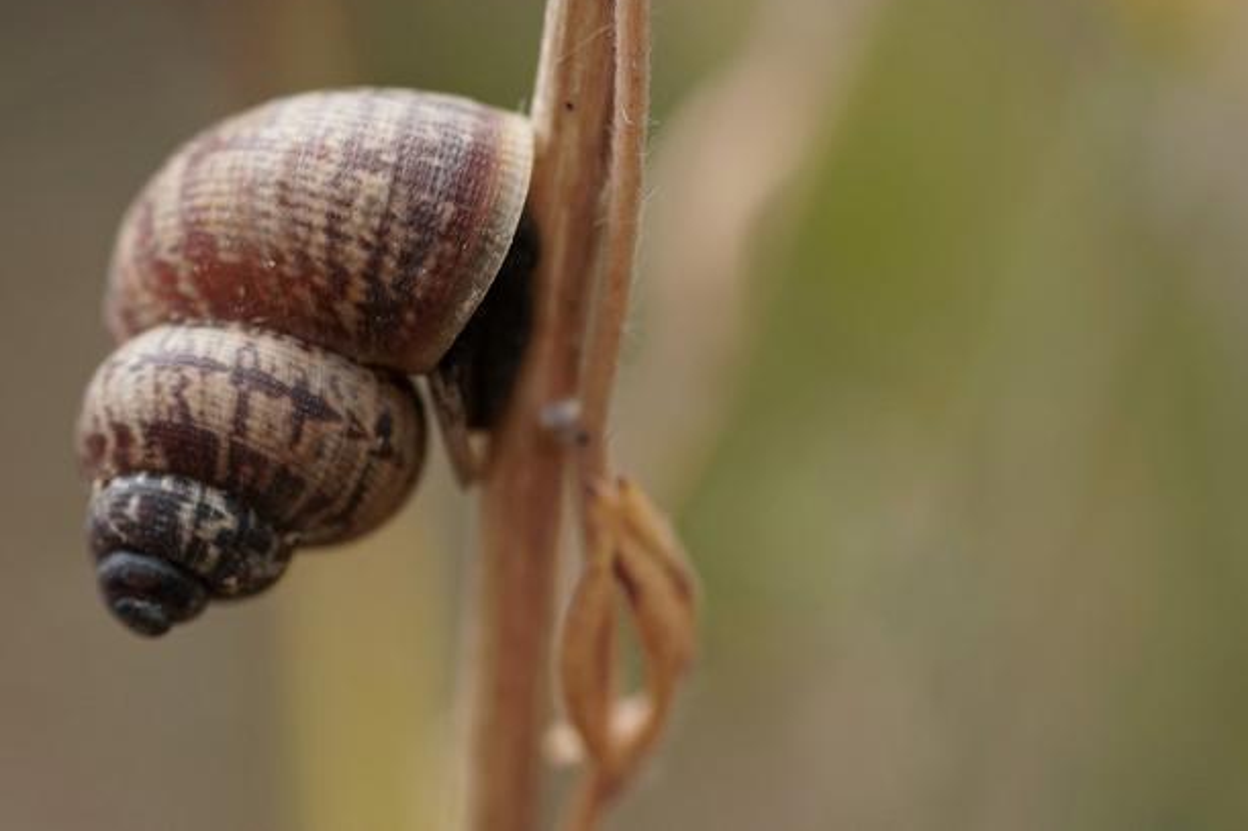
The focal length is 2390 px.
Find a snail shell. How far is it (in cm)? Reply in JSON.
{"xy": [299, 335], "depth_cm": 5.5}
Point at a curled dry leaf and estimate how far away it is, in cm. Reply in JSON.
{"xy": [591, 638], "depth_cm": 5.7}
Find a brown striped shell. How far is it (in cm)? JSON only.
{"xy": [331, 225], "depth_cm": 5.3}
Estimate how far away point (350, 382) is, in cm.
5.5
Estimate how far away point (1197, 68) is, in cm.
7.6
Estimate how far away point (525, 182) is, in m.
0.054
